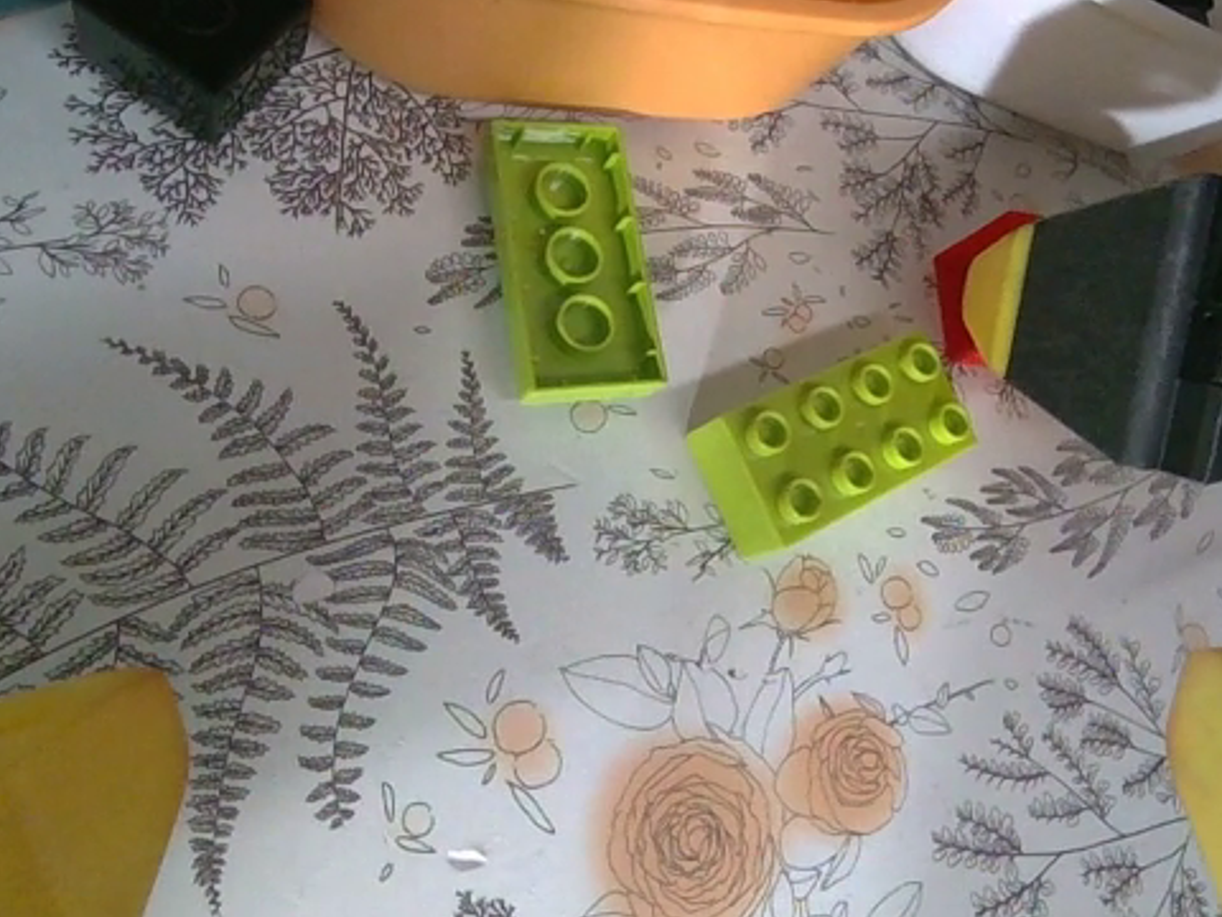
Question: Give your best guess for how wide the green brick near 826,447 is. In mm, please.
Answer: The width of the green brick near 826,447 is 30 mm.

